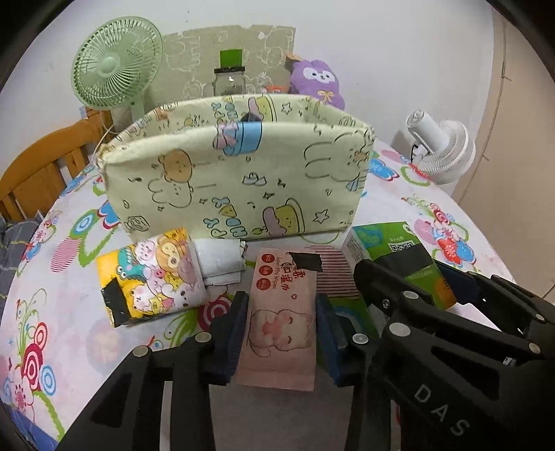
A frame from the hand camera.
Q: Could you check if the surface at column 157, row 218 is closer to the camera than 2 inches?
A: nope
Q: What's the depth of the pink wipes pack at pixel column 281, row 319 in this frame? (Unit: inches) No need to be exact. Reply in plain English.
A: I'd say 4 inches.
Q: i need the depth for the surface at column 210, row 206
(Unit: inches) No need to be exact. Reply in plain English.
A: It's about 6 inches away.
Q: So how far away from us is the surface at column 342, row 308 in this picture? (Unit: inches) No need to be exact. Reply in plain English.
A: 6 inches or so.
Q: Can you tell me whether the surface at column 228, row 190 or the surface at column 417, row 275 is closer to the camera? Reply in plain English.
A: The surface at column 417, row 275, I think.
